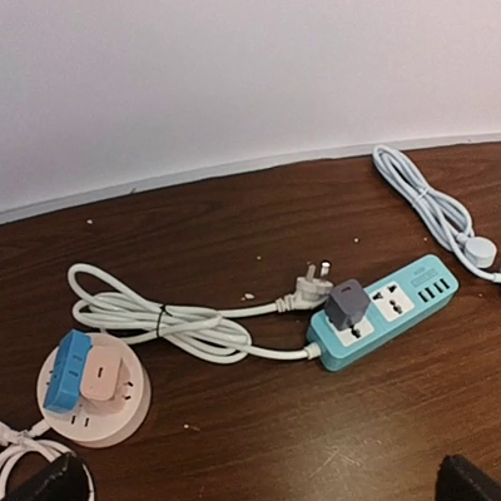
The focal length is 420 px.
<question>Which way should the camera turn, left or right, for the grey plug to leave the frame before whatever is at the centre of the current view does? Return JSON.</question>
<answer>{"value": "left"}</answer>
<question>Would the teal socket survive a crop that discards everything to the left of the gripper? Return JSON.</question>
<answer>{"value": "yes"}</answer>
